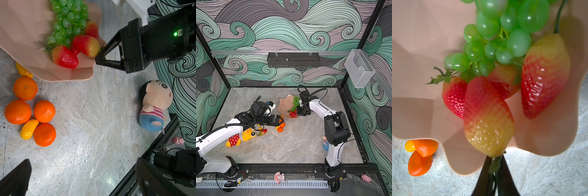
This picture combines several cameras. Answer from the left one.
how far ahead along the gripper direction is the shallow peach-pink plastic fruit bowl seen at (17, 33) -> 18.9 cm.
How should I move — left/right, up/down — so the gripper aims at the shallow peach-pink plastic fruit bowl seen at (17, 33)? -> Left 12.7 cm; up 10.1 cm.
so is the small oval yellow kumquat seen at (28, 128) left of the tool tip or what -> Yes.
